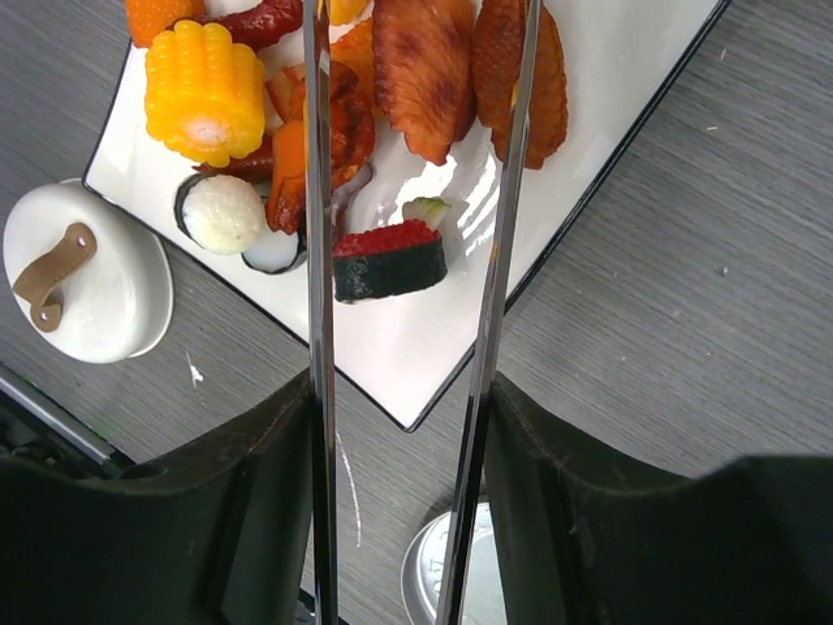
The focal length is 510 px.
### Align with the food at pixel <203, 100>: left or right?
left

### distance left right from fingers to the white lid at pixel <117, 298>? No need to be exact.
left by 16 cm

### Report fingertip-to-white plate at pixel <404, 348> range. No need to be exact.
9 cm

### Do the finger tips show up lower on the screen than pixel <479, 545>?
no

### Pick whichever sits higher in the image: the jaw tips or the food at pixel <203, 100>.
the food at pixel <203, 100>

